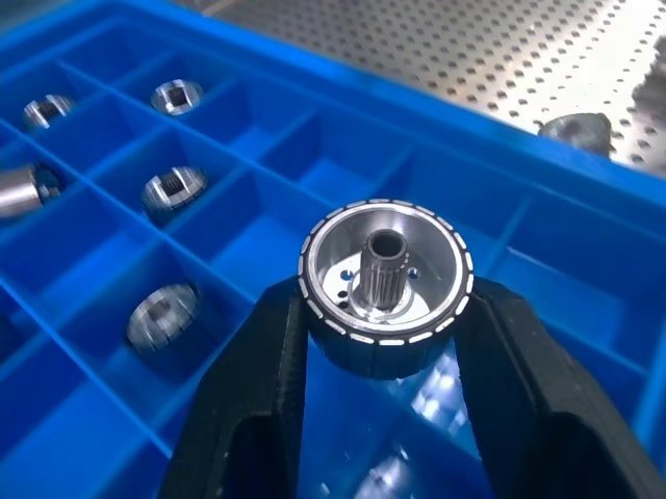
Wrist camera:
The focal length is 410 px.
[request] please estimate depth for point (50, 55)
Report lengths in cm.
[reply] around 24.7 cm
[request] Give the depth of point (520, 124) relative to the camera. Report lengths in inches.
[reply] around 10.7 in
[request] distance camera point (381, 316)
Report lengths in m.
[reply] around 0.091 m
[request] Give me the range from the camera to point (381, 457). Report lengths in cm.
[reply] around 13.4 cm
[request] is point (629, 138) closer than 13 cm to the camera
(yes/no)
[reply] no
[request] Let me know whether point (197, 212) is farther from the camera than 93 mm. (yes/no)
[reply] yes
